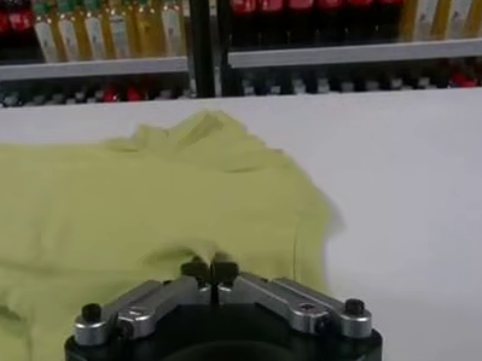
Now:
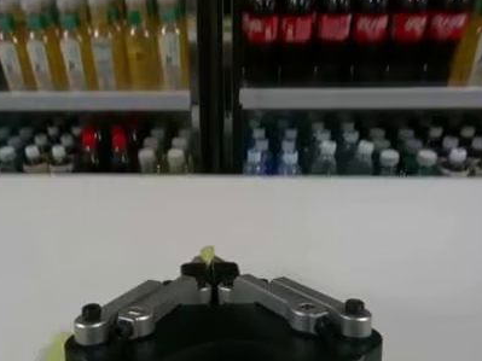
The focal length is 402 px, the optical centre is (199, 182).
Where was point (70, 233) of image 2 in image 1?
[103, 129]
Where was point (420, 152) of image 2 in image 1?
hidden
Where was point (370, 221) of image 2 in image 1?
[277, 116]
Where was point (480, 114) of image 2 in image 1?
[433, 66]
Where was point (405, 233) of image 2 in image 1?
[295, 120]
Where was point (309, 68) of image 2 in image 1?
[283, 32]
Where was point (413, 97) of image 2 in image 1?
[367, 52]
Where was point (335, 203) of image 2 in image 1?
[260, 109]
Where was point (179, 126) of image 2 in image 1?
[183, 87]
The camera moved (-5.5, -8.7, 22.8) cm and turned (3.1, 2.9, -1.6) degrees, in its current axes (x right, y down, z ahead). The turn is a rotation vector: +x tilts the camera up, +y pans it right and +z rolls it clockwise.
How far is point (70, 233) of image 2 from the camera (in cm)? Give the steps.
Same point in image 1: (103, 129)
Lens distortion: small
With the camera's turn undone = (103, 129) rotated by (-3.1, -2.9, 1.6) degrees = (83, 147)
Shift in y = 147 - 233 = -86 px
Pixels from centre = 147 - 182 = -35 px
Depth = (focal length * move down - pixels from centre * move ahead) / shift = (402 * (-8.7) - (-35) * 22.8) / (-86) = (-3497.4 - (-798)) / (-86) = -2699.4 / (-86) = 31.4 cm
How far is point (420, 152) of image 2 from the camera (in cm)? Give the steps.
Same point in image 1: hidden, so can't triangulate
Depth ≈ 88.2 cm
